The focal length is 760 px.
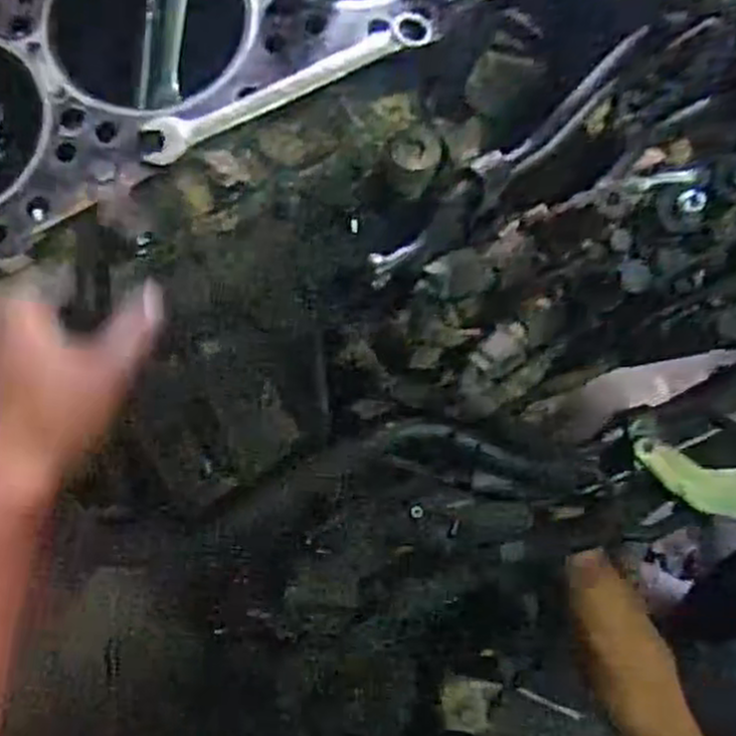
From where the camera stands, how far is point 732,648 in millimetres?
1122

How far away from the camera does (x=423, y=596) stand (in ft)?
2.193

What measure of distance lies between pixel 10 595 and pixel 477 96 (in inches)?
19.72

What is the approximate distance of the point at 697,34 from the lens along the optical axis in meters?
0.582

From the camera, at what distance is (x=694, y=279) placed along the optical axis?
1.939 ft

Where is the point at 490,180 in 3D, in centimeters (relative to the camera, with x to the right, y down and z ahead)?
(6.8, -11.3, 54.0)

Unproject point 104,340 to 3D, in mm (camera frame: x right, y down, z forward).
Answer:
(-127, -11, 344)

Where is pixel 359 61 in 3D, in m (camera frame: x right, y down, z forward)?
(-0.015, -0.189, 0.531)

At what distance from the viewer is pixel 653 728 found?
0.700 m

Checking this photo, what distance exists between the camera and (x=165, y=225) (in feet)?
1.681

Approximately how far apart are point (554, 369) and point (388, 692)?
0.315 m

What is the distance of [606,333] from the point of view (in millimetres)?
605

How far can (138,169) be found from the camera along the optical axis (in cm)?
49.9

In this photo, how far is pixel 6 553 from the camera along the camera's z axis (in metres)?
0.286
